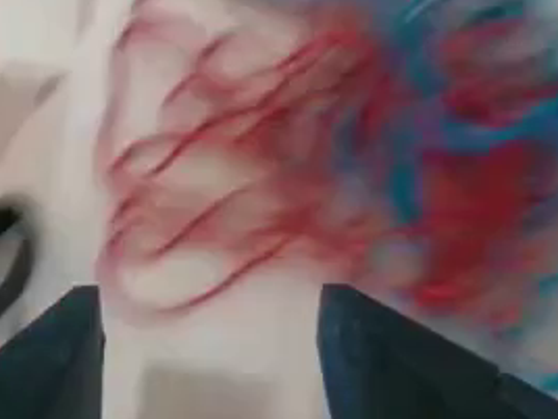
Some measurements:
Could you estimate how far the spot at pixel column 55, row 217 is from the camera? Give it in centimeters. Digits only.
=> 23.6
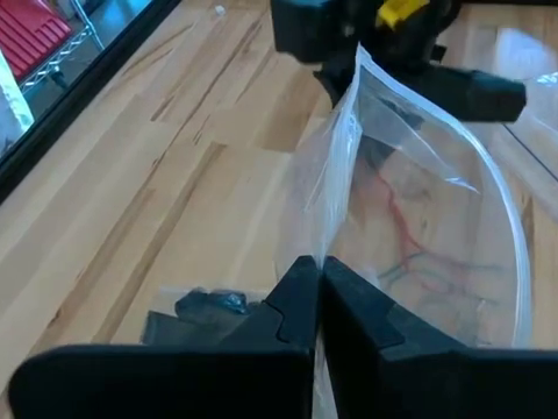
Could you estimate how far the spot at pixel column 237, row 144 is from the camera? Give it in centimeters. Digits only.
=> 37.5
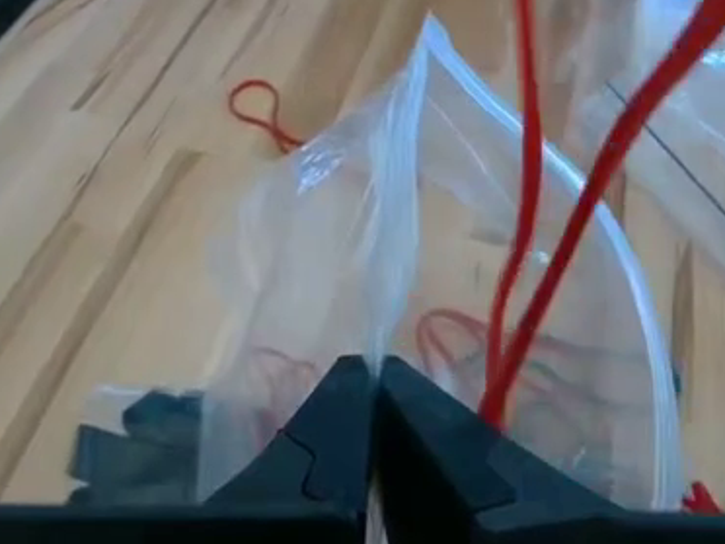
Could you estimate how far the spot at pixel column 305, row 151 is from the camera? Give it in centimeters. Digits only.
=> 37.1
